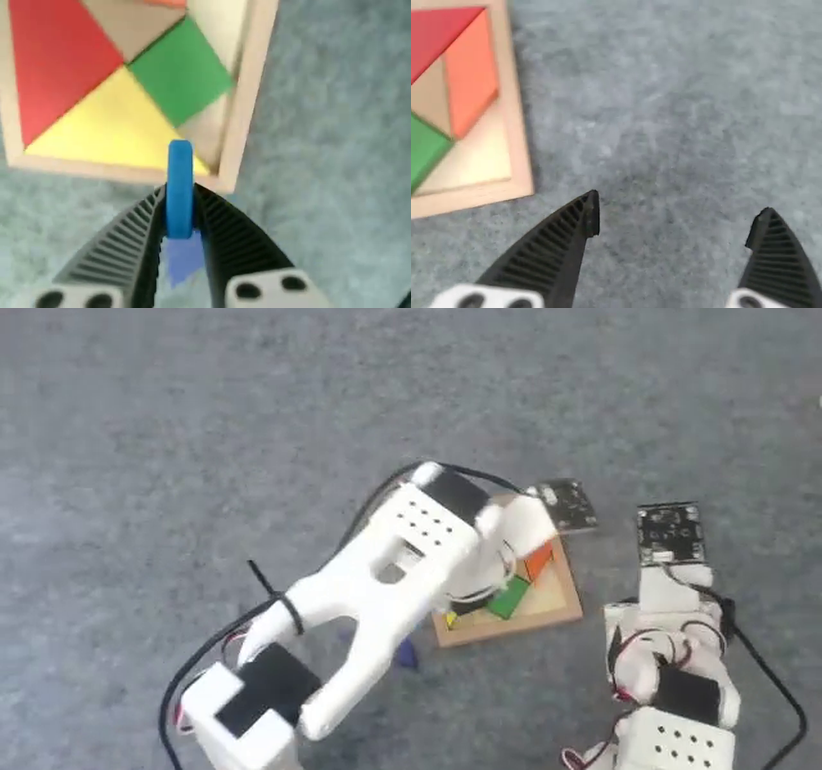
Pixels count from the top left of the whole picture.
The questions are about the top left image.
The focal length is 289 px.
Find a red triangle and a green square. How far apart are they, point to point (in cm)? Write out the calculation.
Red triangle: pixel (54, 57), depth ≈ 13.6 cm
Green square: pixel (179, 73), depth ≈ 13.8 cm
Difference in the image plane ≈ 5.9 cm
Depth difference = 13.8 − 13.6 = 0.2 cm
Straight-line distance = √(difference in the image plane² + depth difference²) = √(5.9² + 0.2²) = 5.9 cm
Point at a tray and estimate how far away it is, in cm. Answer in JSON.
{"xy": [250, 89], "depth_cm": 14.1}
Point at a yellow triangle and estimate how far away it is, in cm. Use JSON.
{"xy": [106, 128], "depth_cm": 14.9}
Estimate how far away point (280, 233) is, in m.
0.18
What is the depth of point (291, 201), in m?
0.17
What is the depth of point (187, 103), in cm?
14.3
